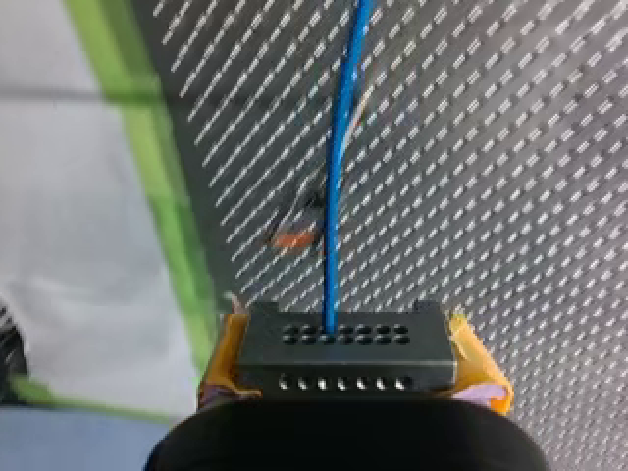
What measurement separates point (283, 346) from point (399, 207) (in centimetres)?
35.2

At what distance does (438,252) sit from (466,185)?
6.9 centimetres

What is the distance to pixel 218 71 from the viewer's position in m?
0.427

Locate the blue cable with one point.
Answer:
[334, 179]

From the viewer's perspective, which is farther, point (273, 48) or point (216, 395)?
point (273, 48)

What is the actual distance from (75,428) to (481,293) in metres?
0.618

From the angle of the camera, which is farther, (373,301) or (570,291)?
(373,301)

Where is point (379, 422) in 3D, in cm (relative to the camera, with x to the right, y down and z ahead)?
(0.9, 2.5, 7.9)

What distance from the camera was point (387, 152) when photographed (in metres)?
0.430

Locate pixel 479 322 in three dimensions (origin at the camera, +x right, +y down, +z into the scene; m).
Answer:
(0.144, 0.076, 0.508)

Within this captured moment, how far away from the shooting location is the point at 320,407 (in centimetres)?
8.3

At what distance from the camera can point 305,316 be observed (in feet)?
0.406

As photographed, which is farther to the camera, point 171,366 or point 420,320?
point 171,366

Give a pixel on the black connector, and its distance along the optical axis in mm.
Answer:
[350,344], 114 mm

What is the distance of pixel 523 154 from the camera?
0.402 m

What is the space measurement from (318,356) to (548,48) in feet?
1.030

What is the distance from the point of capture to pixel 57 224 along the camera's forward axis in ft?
1.944

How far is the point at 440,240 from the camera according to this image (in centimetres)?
46.5

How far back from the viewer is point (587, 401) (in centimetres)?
53.0
